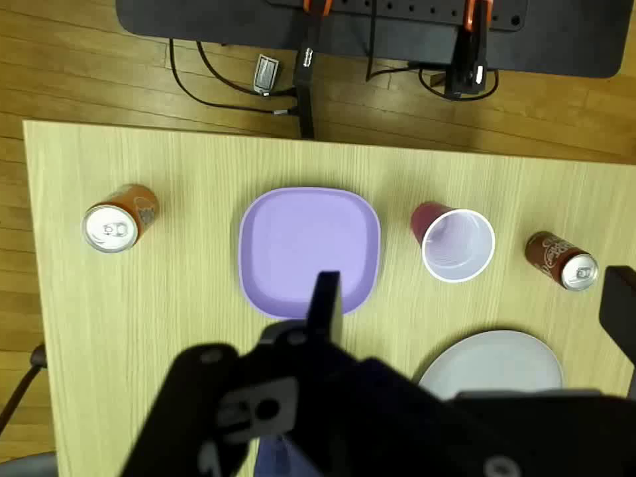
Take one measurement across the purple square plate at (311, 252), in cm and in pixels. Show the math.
Actual size ≈ 18.7 cm
Opposite edges: (238, 253), (379, 253)
Size in pixels = 379 − 238 = 141 px
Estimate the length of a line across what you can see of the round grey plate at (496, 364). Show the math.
Actual size ≈ 21.5 cm
Opposite edges: (428, 367), (556, 357)
Size in pixels = √((556 − 428)² + (367 − 357)²) = 128 px
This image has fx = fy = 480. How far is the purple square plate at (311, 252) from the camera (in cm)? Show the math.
Depth = focal length × actual size / size in pixels = 480 × 18.7 / 141 = 63.7 cm
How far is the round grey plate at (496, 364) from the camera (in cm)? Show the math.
Depth = focal length × actual size / size in pixels = 480 × 21.5 / 128 = 80.6 cm
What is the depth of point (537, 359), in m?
0.79
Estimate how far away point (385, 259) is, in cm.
69.5
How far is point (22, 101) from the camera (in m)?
1.18
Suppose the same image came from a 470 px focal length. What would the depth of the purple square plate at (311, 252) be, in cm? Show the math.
Depth = focal length × actual size / size in pixels = 470 × 18.7 / 141 = 62.3 cm
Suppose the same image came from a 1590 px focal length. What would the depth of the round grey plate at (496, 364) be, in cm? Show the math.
Depth = focal length × actual size / size in pixels = 1590 × 21.5 / 128 = 267.1 cm
